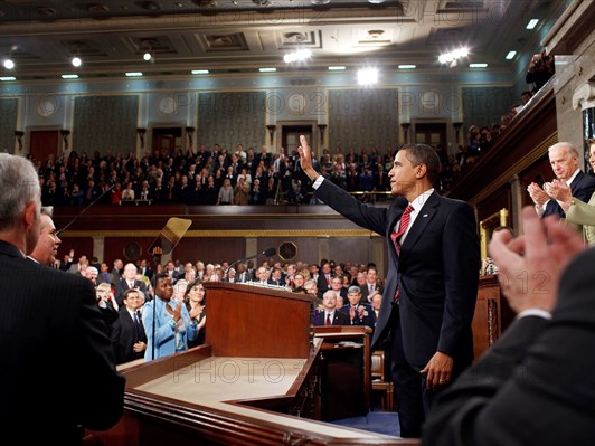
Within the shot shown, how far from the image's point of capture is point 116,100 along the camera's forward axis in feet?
61.7

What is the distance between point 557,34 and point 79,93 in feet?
55.8

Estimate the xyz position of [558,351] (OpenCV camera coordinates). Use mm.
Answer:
(291, 144, 632)

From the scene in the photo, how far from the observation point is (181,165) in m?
15.7

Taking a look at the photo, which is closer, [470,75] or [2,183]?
[2,183]

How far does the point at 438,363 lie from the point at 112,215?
13.6 m

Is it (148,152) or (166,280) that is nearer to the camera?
(166,280)

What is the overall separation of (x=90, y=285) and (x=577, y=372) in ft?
3.48

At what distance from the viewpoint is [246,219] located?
1431 cm

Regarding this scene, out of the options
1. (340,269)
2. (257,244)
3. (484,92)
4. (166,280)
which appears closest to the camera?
(166,280)

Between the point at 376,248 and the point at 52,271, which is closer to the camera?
the point at 52,271

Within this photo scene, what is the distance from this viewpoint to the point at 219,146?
59.4 ft

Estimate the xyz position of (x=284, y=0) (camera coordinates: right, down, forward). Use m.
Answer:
(-0.34, -5.88, 14.77)

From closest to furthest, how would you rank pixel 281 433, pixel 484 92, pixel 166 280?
pixel 281 433, pixel 166 280, pixel 484 92

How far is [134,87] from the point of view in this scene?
61.5 feet

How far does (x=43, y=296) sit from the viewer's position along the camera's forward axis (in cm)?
126

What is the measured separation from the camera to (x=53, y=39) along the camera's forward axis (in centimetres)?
1643

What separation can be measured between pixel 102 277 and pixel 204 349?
729 cm

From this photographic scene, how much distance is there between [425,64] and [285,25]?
4866mm

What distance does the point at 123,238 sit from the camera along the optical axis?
14.6 m

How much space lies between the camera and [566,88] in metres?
5.83

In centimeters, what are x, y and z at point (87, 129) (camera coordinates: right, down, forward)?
(-714, -320, 1887)

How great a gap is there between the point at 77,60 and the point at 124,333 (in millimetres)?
14460
